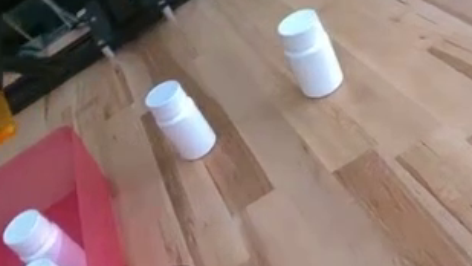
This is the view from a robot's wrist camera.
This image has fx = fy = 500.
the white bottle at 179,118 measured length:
8 centimetres
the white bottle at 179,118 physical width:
4 centimetres
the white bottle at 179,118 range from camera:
45 centimetres
